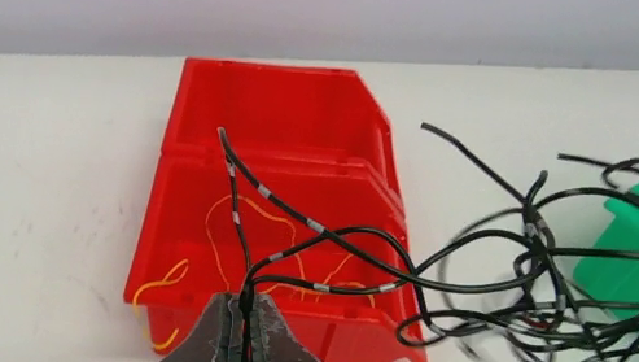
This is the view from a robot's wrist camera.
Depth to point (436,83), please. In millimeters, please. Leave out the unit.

623

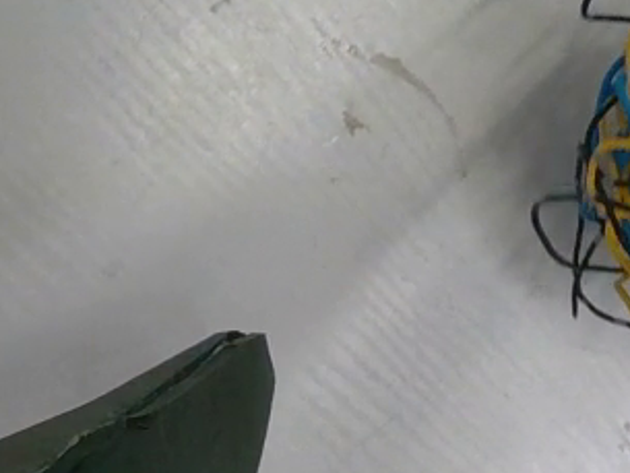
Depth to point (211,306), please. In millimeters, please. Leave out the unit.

197

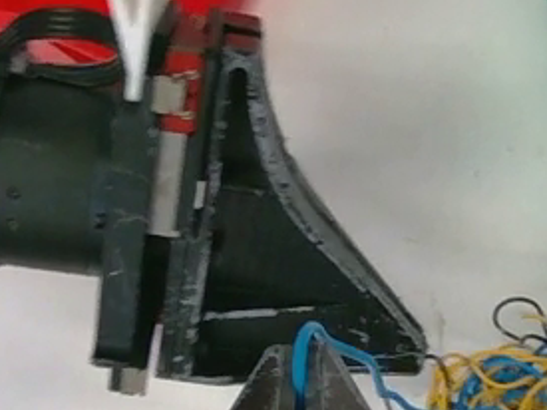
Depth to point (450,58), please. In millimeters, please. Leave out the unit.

387

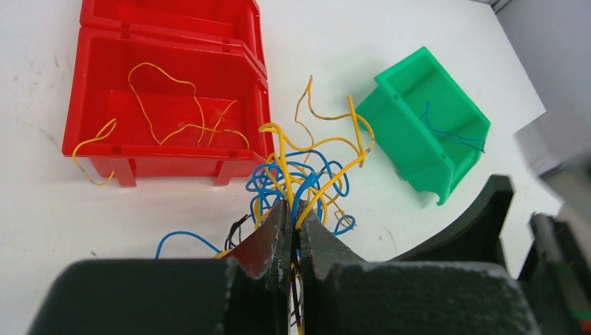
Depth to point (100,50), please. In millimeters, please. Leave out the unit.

265

